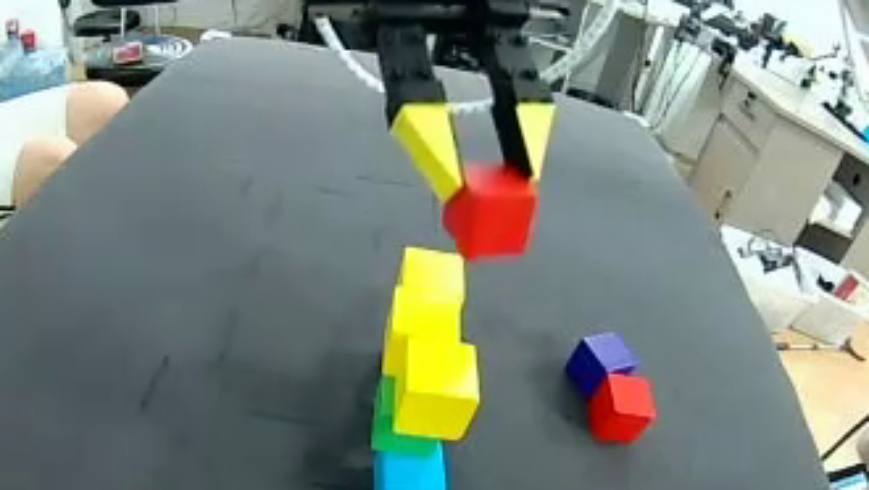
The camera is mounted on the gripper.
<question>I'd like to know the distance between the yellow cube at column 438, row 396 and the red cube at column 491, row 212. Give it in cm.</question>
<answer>7.8 centimetres</answer>
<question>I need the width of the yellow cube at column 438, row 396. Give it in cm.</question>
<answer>3.2 centimetres</answer>
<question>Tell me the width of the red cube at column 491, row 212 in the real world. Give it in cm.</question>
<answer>3.9 centimetres</answer>
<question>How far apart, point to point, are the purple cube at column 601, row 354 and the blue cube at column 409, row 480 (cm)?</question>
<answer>16.2 centimetres</answer>
